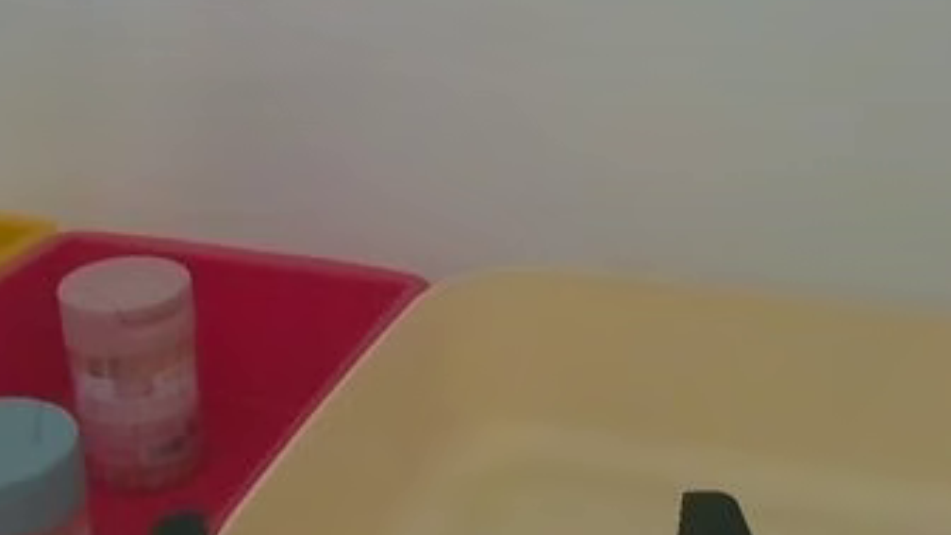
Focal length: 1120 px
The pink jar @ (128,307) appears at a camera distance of 39.9 cm.
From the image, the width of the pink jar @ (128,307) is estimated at 4.3 cm.
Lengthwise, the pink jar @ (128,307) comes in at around 8.9 cm.
